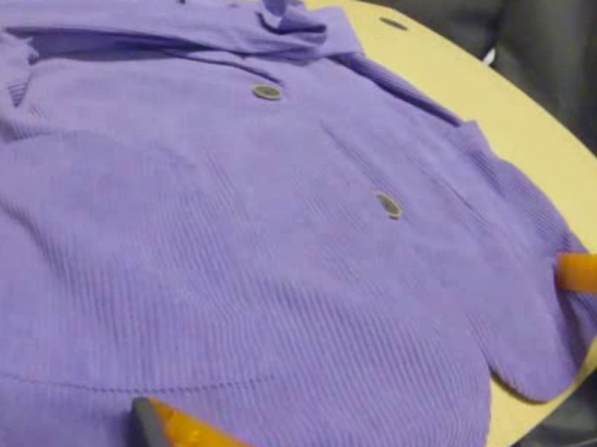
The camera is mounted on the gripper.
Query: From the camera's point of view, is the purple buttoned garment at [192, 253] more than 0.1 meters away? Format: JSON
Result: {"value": true}
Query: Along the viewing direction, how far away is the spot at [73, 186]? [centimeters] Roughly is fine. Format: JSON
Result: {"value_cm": 20}
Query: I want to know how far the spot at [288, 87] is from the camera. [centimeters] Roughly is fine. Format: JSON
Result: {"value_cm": 36}
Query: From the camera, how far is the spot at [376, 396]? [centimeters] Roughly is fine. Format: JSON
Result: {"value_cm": 18}
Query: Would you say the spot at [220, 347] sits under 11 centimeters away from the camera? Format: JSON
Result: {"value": false}
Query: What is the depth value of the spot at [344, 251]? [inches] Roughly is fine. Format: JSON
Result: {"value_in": 9}
